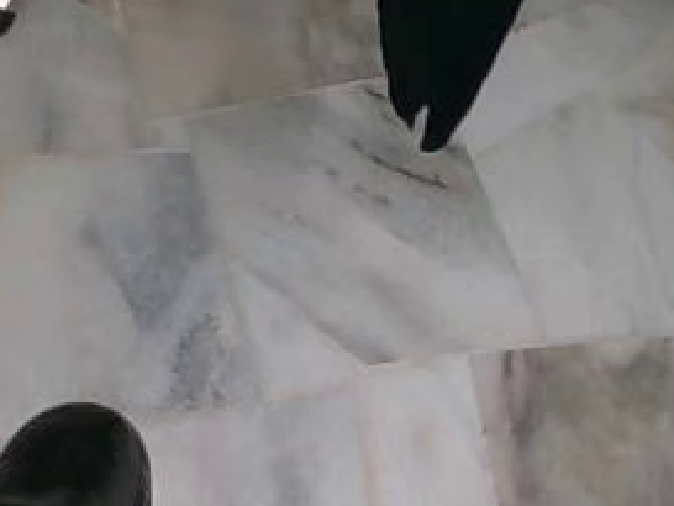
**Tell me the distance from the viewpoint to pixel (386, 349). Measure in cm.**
The z-distance from the camera to pixel (386, 349) is 93.8 cm.

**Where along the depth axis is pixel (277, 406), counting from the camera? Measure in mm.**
From the lens, pixel (277, 406) is about 865 mm away.

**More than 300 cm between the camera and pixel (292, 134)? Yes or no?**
no

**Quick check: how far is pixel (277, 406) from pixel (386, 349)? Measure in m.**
The distance from pixel (277, 406) to pixel (386, 349) is 0.130 m.

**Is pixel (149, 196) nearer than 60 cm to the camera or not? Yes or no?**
no

